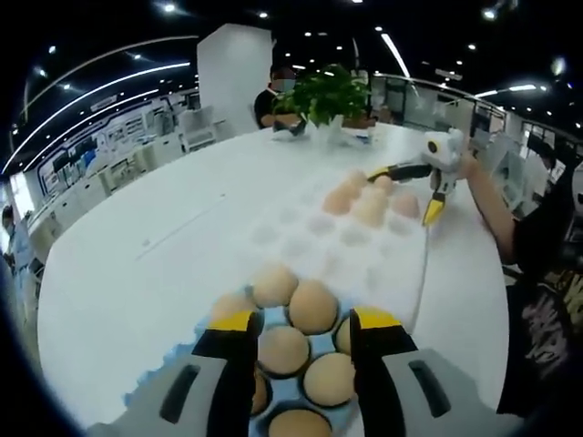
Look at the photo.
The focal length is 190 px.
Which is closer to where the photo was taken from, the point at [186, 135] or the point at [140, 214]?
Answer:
point at [140, 214]
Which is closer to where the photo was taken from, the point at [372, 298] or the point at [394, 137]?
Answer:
point at [372, 298]
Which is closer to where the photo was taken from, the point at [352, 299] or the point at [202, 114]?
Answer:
point at [352, 299]
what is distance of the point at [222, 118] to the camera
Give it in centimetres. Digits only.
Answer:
276.0
